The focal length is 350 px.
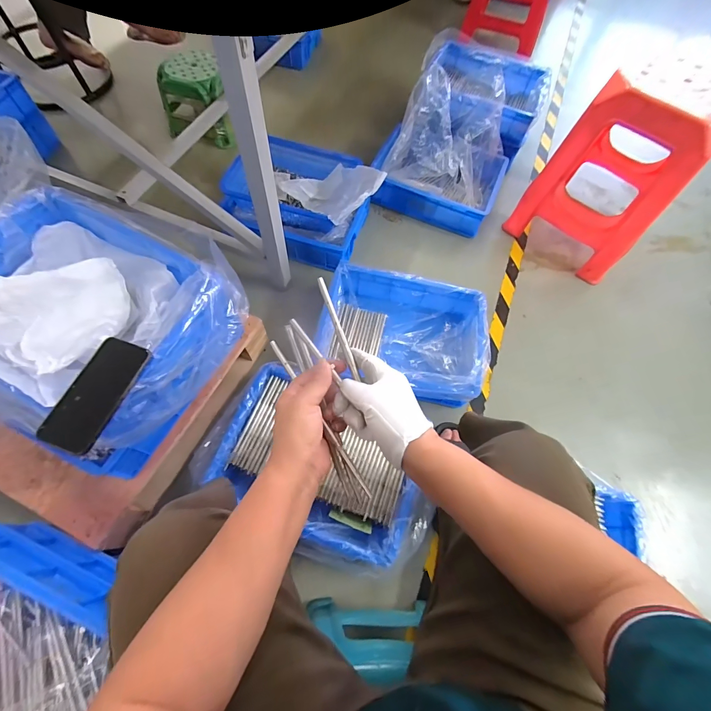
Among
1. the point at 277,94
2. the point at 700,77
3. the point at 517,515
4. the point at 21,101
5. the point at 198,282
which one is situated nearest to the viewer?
the point at 517,515

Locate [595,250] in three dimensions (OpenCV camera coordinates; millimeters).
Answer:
(746, -326, 1092)

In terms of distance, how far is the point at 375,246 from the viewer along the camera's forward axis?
123.5 cm

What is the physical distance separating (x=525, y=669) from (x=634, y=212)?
115.6cm

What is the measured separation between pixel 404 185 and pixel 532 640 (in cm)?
119.5

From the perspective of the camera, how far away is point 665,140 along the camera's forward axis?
2.818 ft

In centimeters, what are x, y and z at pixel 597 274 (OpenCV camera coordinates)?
(77.0, -25.8, 111.9)

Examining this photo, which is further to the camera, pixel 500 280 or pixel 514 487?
pixel 500 280

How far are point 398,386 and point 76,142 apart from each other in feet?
6.568

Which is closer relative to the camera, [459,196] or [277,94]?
[459,196]

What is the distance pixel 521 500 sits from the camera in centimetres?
31.6

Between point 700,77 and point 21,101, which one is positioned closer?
point 700,77

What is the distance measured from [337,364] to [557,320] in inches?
39.21

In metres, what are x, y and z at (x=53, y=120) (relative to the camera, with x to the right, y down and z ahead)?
(-1.267, -0.985, 1.477)

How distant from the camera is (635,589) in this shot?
282 millimetres

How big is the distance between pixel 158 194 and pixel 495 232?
1.098 m

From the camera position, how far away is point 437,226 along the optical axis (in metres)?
1.206

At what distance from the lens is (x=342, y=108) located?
1715 mm

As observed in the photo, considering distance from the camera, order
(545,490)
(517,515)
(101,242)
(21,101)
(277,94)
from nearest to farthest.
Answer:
(517,515)
(545,490)
(101,242)
(21,101)
(277,94)

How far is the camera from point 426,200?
1163 millimetres

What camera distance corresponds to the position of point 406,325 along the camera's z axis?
104.0 centimetres

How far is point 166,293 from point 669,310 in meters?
1.469

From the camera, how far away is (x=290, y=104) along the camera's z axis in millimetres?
1671
